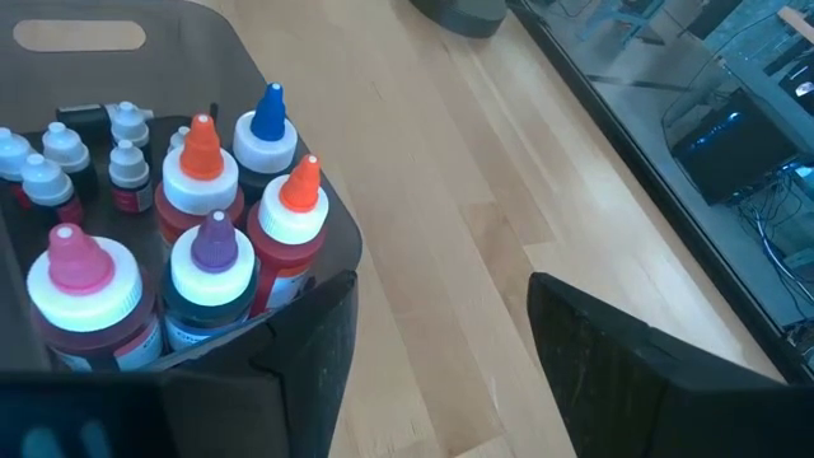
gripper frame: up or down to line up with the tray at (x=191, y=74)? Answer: Go up.
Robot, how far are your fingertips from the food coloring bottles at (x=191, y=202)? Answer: Looks like 10.2 centimetres.
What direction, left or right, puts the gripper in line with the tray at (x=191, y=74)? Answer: I'd say left.
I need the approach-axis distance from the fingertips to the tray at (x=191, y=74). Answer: Close to 18.8 centimetres.
